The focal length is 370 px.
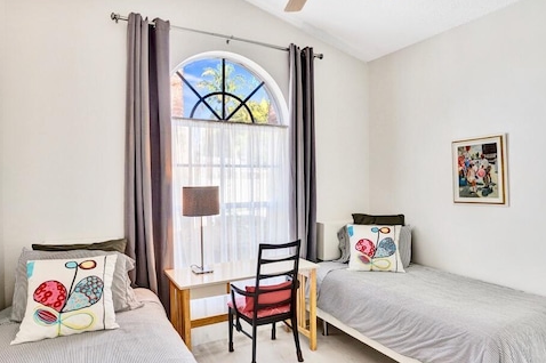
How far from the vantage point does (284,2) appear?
11.1ft

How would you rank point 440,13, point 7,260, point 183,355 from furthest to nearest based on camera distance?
point 440,13, point 7,260, point 183,355

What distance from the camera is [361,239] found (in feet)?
11.0

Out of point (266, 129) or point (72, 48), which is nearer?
point (72, 48)

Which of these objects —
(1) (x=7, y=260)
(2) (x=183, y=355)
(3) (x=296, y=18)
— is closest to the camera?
(2) (x=183, y=355)

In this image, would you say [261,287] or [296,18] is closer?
[261,287]

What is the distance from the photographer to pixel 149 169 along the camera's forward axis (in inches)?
113

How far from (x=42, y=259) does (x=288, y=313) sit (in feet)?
5.57

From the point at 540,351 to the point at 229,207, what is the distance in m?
2.40

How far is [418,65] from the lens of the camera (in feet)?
11.7

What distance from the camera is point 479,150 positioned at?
3037 millimetres

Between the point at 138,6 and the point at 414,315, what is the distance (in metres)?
3.13

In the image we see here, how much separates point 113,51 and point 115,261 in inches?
64.7

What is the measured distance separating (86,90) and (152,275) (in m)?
1.51

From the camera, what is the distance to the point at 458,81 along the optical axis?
126 inches

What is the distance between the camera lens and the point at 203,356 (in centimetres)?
291

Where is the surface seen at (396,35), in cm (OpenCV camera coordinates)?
(118, -139, 353)

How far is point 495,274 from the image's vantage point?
2.93 metres

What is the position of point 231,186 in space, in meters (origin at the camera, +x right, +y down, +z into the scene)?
(-0.38, 0.05, 3.38)

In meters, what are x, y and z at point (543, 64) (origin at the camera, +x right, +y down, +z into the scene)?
(1.92, -0.83, 2.64)

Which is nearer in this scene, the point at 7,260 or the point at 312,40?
the point at 7,260

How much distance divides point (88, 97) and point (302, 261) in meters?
2.18

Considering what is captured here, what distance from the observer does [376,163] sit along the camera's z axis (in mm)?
4064
